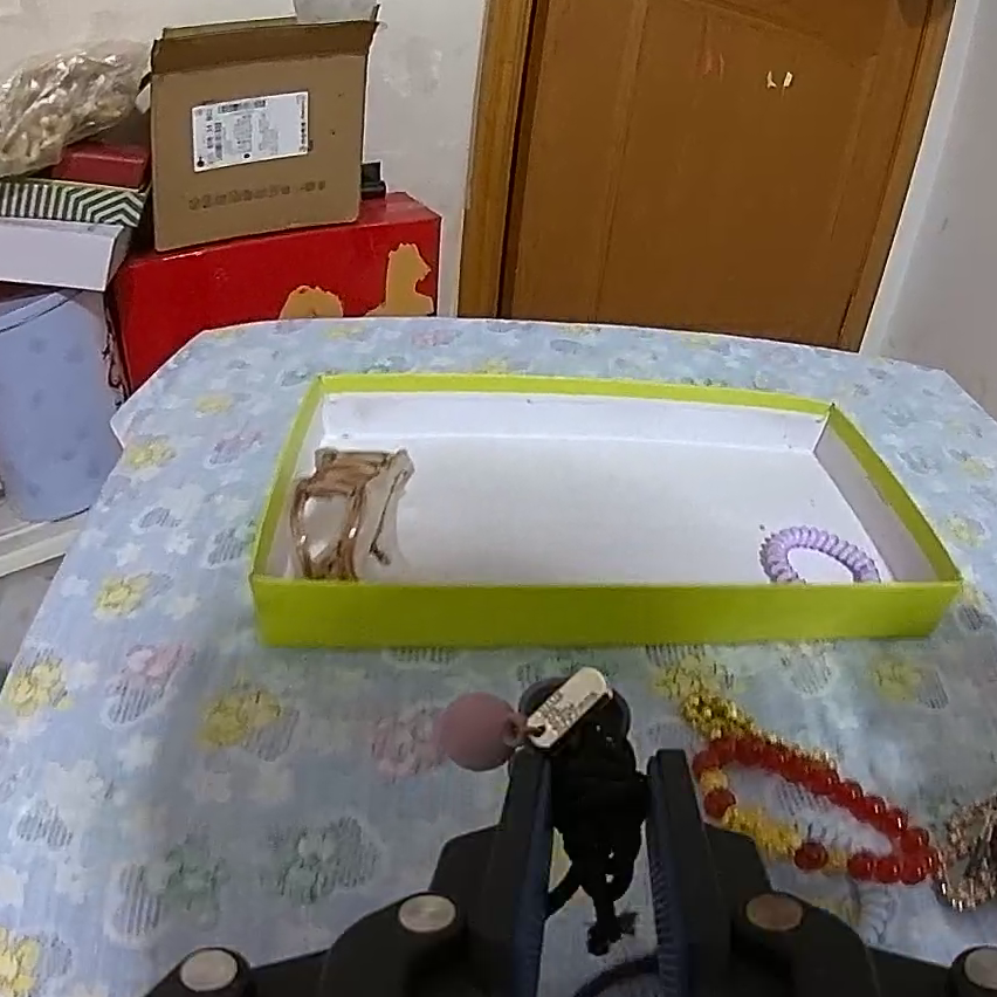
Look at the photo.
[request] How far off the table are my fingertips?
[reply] 80 millimetres.
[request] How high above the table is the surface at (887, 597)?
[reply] 24 millimetres.
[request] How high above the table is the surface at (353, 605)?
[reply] 23 millimetres.
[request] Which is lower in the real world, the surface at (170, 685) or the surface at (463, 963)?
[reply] The surface at (170, 685).
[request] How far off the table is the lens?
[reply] 193 millimetres.
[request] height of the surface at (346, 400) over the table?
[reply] 20 millimetres.
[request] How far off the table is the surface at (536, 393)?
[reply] 23 millimetres.
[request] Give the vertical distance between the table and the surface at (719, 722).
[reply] 0 millimetres.
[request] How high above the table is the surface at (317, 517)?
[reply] 51 millimetres.
